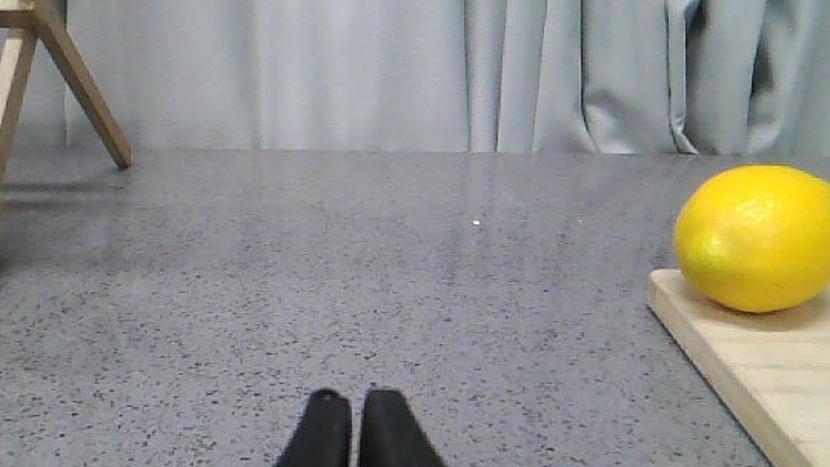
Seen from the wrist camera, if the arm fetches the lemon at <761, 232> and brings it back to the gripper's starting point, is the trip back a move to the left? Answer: Yes.
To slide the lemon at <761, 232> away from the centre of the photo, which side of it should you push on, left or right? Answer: Left.
